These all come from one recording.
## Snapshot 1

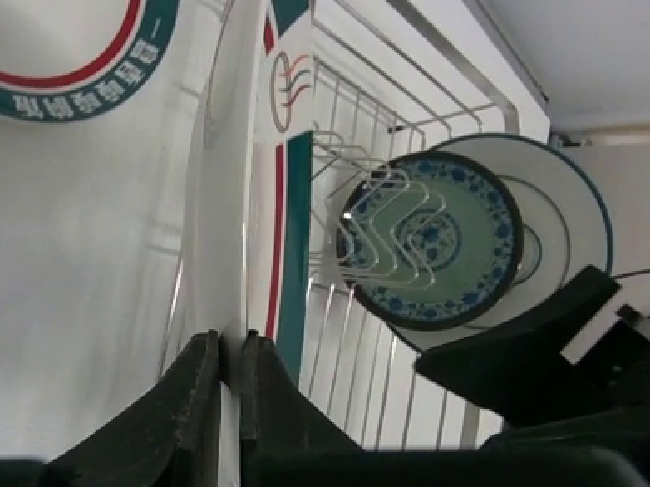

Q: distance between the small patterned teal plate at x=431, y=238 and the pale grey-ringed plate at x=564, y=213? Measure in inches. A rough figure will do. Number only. 4
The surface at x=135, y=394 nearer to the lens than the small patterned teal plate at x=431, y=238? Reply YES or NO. YES
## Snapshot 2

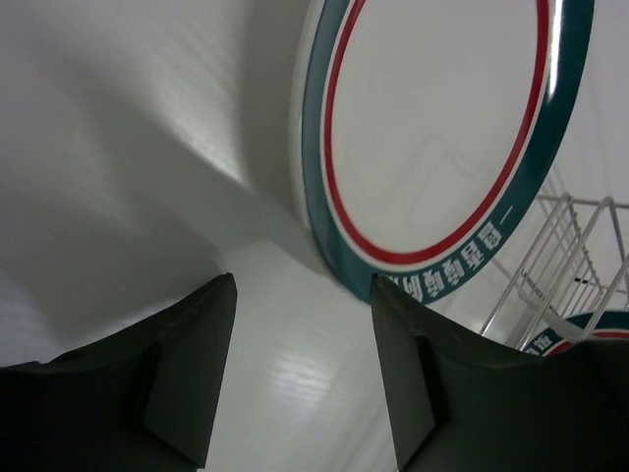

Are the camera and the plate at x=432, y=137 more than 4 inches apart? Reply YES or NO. YES
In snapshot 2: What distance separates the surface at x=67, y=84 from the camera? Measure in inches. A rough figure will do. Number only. 4
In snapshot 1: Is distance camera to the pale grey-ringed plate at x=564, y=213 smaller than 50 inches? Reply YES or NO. YES
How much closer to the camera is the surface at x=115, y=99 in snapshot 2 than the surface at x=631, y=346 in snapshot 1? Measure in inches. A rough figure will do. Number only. 9
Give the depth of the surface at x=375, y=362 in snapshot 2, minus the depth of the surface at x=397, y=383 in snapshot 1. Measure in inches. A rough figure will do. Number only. -17
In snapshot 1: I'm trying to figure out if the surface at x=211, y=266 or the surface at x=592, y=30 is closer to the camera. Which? surface at x=211, y=266
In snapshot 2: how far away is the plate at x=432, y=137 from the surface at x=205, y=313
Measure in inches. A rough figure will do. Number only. 5
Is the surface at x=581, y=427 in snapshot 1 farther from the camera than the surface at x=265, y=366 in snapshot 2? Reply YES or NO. YES
